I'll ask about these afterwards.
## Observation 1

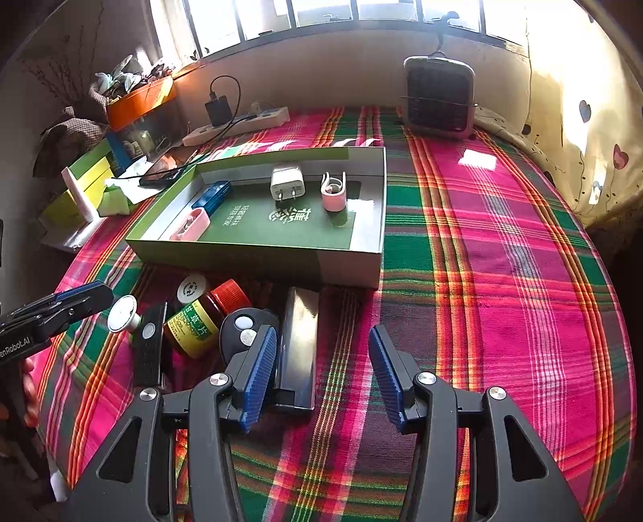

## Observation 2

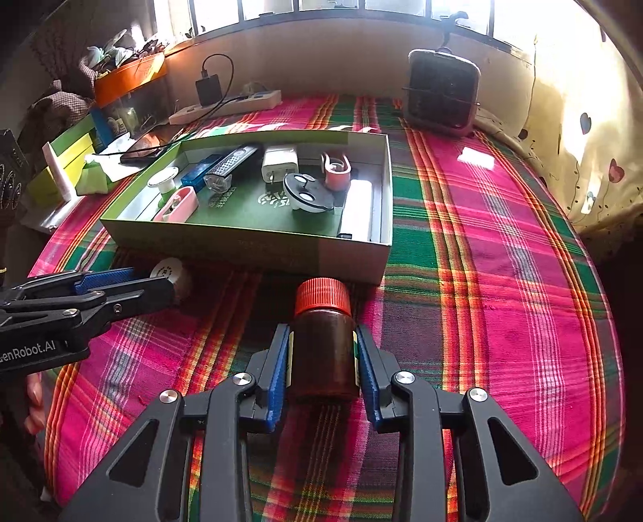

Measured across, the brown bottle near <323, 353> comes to 1 inch.
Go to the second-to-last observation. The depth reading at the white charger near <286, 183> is 9 inches.
